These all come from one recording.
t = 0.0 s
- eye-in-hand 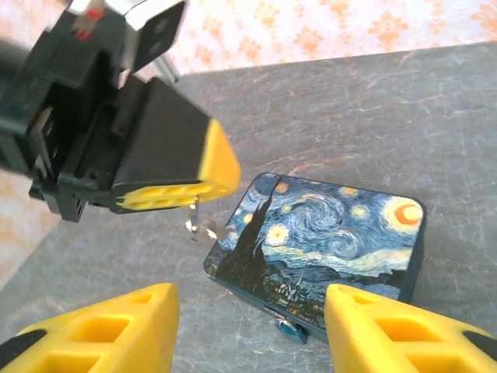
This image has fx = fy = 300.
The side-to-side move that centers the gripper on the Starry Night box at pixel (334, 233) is 7.1 cm right.
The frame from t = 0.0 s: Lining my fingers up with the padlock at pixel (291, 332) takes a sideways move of 3.5 cm right.
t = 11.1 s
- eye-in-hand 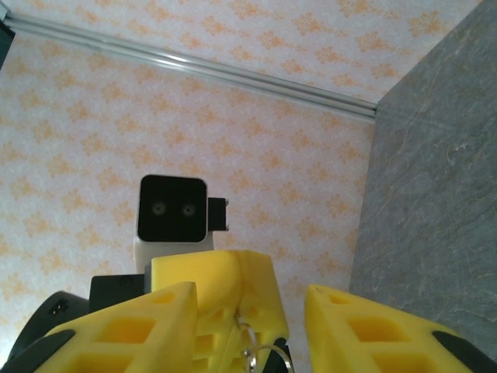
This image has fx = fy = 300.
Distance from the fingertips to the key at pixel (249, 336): 2.0 cm.
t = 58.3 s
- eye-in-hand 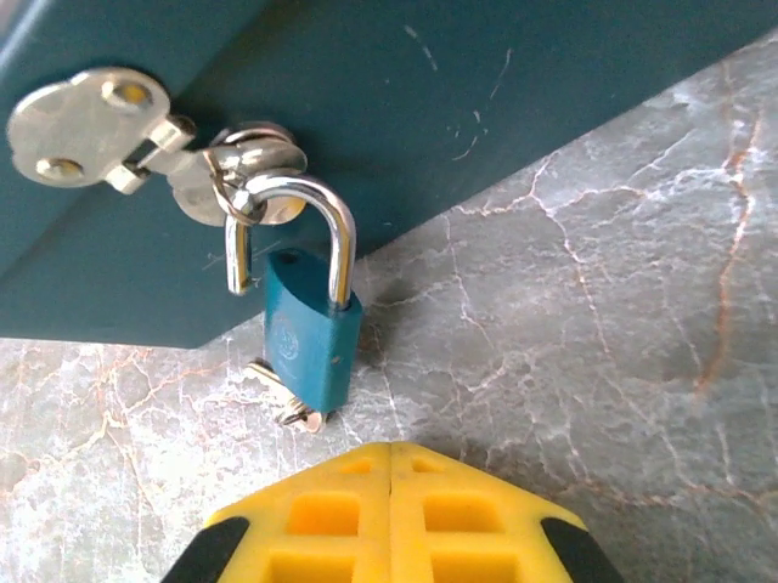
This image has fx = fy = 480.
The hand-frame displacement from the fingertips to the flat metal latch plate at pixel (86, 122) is 3.5 cm left, 6.6 cm up and 1.2 cm back.
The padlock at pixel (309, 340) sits 8.8 cm from the camera.
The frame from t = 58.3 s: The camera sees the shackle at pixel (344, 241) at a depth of 7.6 cm.
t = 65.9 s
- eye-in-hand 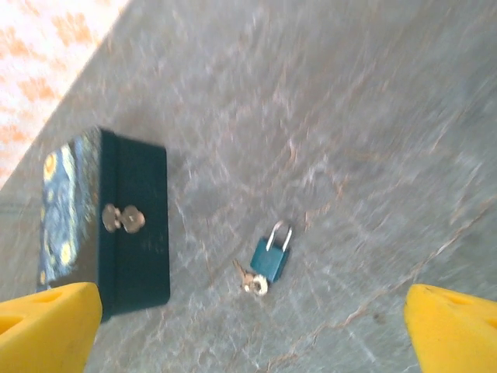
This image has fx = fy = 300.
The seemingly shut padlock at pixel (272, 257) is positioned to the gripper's right.
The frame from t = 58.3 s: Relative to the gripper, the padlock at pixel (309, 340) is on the left.
